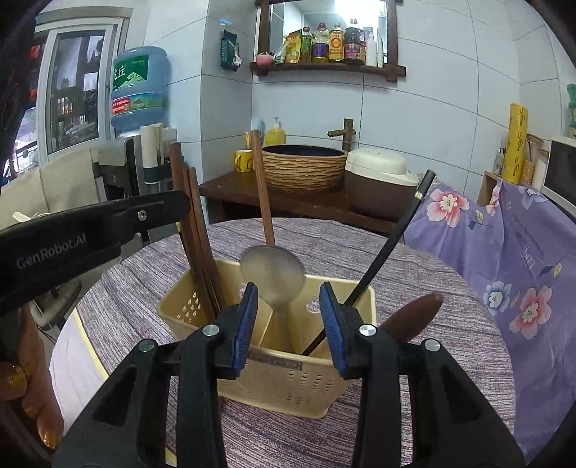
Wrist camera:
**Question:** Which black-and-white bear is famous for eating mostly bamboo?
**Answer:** The giant panda is famous for eating mostly bamboo.

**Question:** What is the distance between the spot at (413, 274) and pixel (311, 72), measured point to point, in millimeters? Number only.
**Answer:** 1012

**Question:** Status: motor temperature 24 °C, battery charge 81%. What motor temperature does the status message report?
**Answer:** The reported motor temperature is 24 °C.

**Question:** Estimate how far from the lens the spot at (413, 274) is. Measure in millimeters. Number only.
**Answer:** 394

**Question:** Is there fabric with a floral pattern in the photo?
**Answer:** Yes, there is.

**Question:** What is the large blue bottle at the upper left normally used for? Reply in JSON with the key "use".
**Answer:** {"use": "storing and dispensing drinking water"}

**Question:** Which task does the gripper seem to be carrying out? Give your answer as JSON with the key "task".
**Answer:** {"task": "picking up or placing a utensil in the container on the table"}

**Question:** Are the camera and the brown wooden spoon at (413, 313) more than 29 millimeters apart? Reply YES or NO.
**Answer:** YES.

